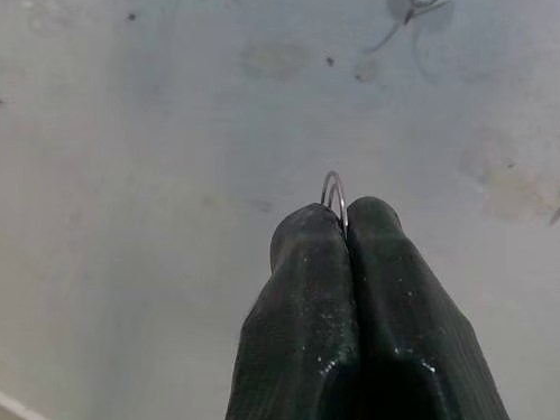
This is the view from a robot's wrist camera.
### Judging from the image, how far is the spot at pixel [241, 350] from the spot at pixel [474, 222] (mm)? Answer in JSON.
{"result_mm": 478}

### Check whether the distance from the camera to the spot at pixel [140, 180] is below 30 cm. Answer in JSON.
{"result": false}

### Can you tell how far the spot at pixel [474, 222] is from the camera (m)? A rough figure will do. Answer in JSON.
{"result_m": 0.49}

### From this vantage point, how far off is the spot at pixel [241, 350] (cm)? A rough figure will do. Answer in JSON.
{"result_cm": 6}

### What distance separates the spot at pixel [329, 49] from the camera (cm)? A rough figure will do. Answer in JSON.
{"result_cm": 49}

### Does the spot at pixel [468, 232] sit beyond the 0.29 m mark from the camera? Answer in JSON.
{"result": true}

